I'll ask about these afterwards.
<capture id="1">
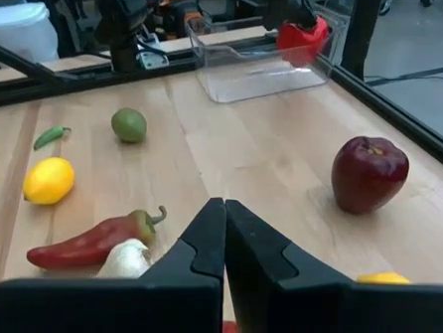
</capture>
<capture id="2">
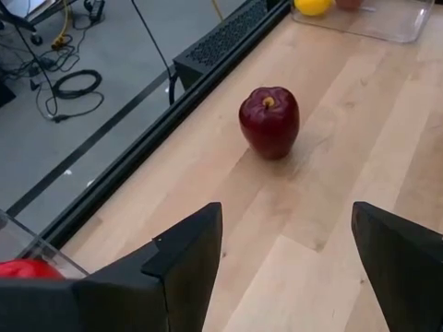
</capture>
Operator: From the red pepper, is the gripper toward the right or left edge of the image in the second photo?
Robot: right
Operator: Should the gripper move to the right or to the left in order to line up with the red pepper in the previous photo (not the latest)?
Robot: left
